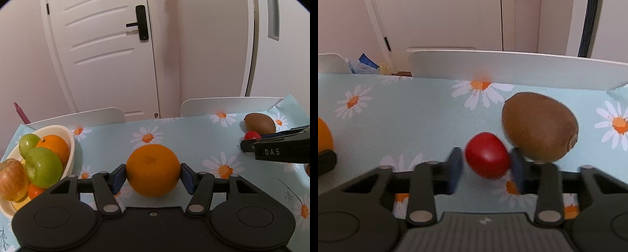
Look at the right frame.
please estimate depth for the kiwi near [539, 126]
1: 76 mm
2: 569 mm
3: 290 mm
4: 148 mm
4
Who's farther from the camera here, the spot at [466, 163] or the spot at [532, 14]?
1: the spot at [532, 14]
2: the spot at [466, 163]
1
At what distance from the camera does the red tomato near [486, 156] appear?
1: 146 mm
2: 219 mm
3: 97 mm
1
Roughly how far is the kiwi near [539, 126] from the red tomato near [486, 156] in the actual scene?
1: 42 mm
2: 21 mm
1
Let me know the depth of the spot at [614, 123].
1: 719 mm
2: 348 mm
3: 1482 mm
4: 169 mm
4
Tell me if the spot at [505, 205] is beyond 64 mm from the camera.
1: No
2: Yes
2
